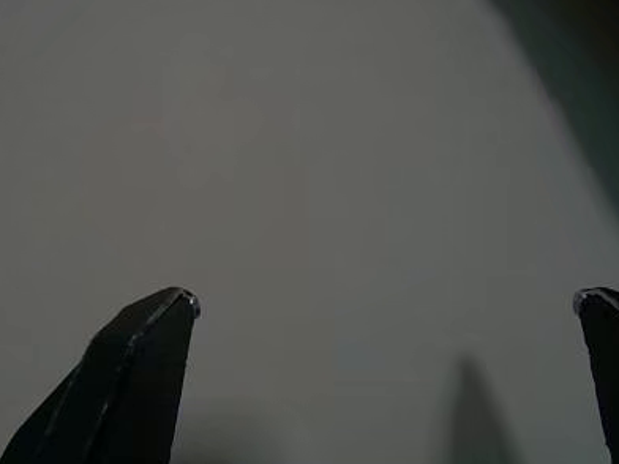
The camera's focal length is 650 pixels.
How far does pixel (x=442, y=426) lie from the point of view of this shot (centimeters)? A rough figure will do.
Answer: 14 centimeters
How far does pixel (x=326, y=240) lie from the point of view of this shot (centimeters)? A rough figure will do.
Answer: 16 centimeters
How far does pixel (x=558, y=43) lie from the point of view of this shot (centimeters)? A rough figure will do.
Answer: 19 centimeters
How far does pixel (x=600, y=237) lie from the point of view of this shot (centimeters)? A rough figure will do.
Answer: 16 centimeters
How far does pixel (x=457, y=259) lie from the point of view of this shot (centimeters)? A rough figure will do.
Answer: 15 centimeters
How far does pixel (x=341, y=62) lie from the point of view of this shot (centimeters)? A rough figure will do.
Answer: 19 centimeters
